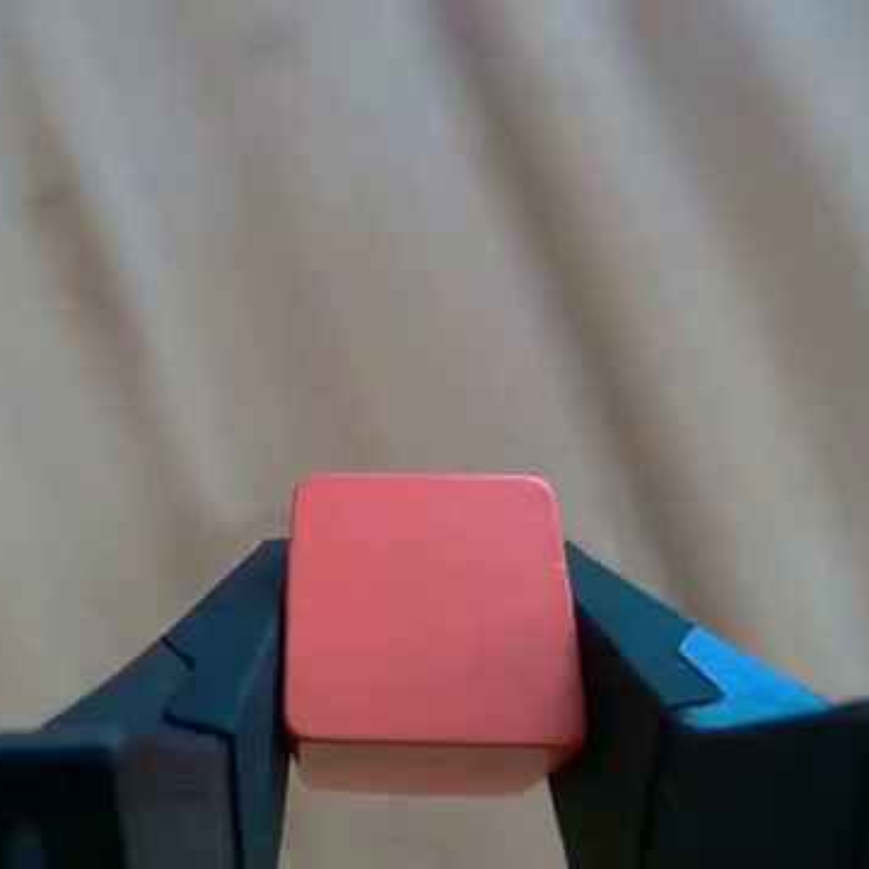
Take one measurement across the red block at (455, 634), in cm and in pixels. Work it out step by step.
True span ≈ 3.0 cm
Edge pixels: (283, 634), (578, 634)
Span in pixels = 578 - 283 = 295 px
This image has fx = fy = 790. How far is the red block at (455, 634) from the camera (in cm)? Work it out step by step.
Distance from the camera = focal length * true span / span in pixels = 790 * 3.0 / 295 = 8.0 cm
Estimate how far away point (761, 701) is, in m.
0.062
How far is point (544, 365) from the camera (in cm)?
18.0
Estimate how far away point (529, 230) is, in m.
0.185
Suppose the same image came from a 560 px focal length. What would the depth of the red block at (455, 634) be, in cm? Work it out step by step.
Distance from the camera = focal length * true span / span in pixels = 560 * 3.0 / 295 = 5.7 cm
